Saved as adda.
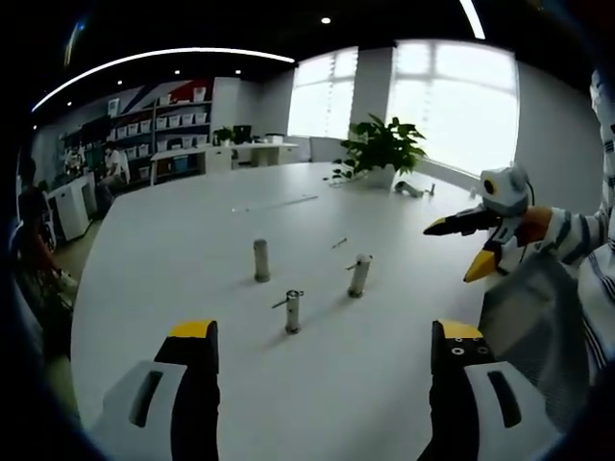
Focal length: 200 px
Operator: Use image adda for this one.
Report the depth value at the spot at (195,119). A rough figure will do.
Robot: ~358 centimetres
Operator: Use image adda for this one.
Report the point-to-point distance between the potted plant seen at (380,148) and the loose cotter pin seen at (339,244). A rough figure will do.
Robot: ~66 centimetres
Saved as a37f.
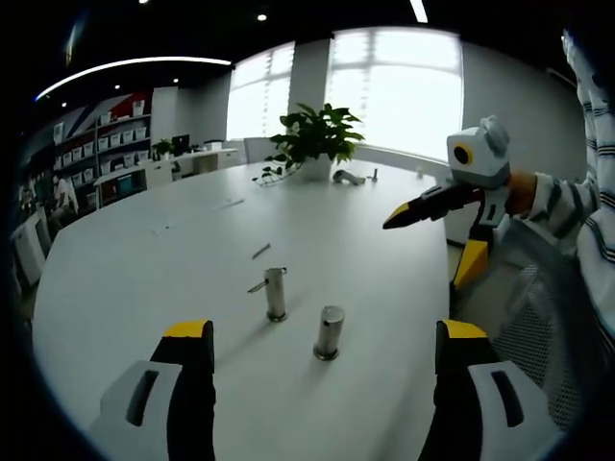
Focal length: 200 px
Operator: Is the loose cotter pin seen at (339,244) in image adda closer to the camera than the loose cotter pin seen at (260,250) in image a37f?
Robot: no
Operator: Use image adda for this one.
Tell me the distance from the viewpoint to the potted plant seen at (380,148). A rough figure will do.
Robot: ~87 centimetres
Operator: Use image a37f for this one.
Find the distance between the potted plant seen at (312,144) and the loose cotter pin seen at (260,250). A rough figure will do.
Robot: ~62 centimetres
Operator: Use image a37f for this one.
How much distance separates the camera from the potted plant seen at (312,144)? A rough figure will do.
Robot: ~81 centimetres
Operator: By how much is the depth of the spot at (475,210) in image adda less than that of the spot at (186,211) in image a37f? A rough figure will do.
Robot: 22 centimetres
